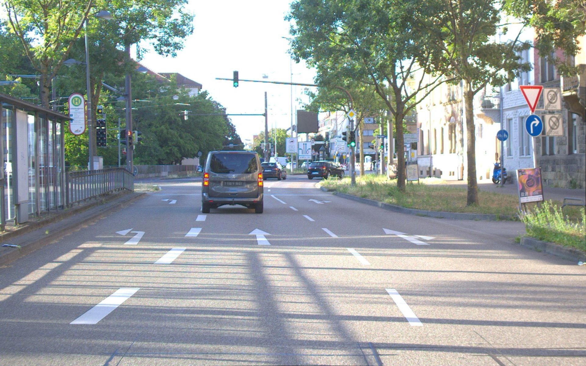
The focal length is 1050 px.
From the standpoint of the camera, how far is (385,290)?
12819 millimetres

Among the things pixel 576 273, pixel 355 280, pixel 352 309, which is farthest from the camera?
pixel 576 273

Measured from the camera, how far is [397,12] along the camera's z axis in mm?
27836

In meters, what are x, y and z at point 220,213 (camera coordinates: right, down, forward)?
(-2.13, 1.03, 31.78)

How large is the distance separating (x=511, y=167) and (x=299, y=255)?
4218 centimetres

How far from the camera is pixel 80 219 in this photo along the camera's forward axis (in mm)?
25364

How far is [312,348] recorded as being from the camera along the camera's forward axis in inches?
345

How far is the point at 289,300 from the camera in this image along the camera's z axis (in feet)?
39.0

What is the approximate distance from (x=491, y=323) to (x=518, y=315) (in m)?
0.69

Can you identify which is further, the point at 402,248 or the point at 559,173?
the point at 559,173

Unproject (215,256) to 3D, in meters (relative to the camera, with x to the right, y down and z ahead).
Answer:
(-1.26, 1.27, 17.38)

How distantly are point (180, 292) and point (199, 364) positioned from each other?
4407 mm

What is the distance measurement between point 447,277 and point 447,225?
465 inches

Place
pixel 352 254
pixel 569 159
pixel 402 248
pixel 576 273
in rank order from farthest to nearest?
1. pixel 569 159
2. pixel 402 248
3. pixel 352 254
4. pixel 576 273

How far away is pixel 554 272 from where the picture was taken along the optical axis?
49.4 feet

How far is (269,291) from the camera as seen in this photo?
496 inches

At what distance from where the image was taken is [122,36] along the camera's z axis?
37.5 metres

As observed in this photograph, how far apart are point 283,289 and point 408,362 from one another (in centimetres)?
463

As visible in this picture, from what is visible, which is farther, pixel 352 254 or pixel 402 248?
pixel 402 248

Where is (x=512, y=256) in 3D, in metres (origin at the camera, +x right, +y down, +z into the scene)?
(3.77, 1.31, 17.74)

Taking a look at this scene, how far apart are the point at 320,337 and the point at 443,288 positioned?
4110 millimetres

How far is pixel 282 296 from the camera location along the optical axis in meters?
12.2

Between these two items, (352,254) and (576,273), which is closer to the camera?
(576,273)
